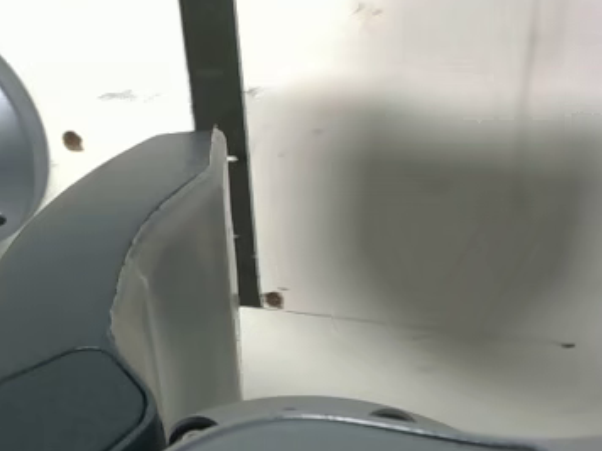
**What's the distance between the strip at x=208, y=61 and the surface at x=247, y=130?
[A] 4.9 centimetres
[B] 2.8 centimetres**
B

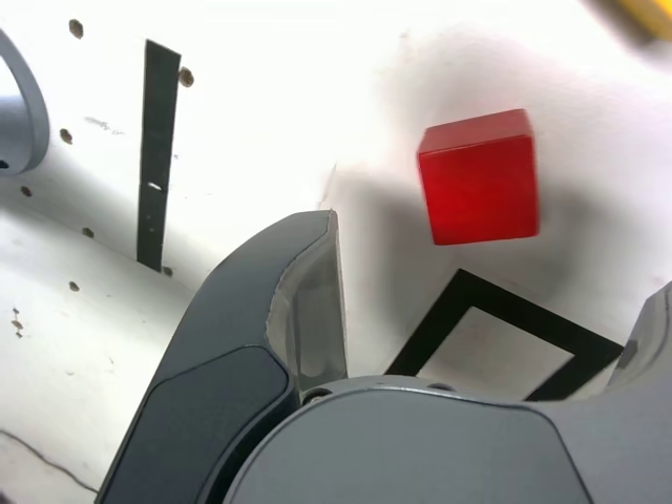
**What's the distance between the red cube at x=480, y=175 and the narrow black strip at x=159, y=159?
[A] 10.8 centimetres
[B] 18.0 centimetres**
B

